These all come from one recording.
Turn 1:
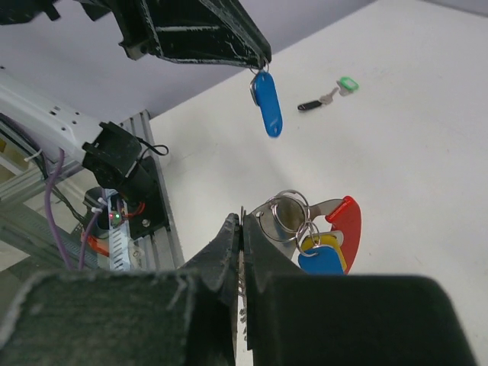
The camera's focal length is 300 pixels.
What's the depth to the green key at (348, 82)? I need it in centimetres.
approximately 57.5 cm
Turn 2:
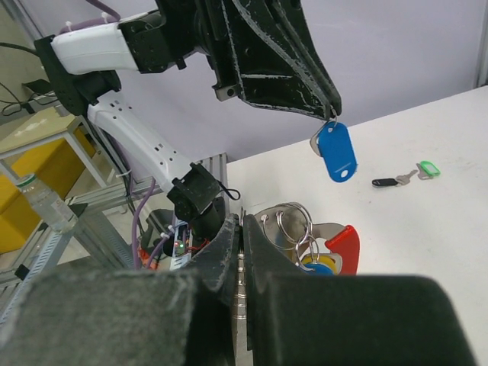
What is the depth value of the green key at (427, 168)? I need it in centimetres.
approximately 57.0 cm
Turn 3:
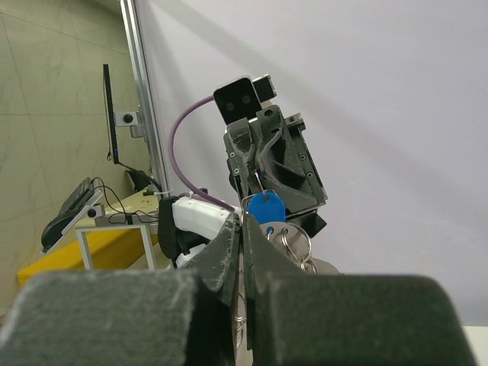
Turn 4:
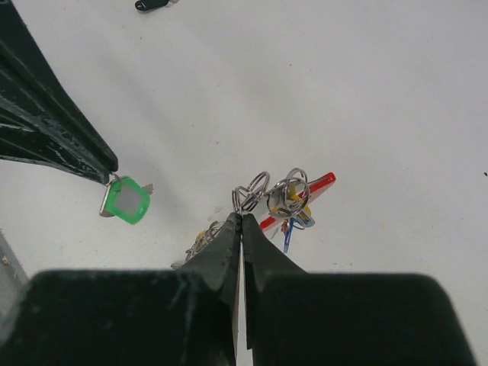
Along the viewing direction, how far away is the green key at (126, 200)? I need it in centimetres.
approximately 16.1 cm
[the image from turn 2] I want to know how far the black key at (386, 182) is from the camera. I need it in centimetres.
approximately 56.8 cm
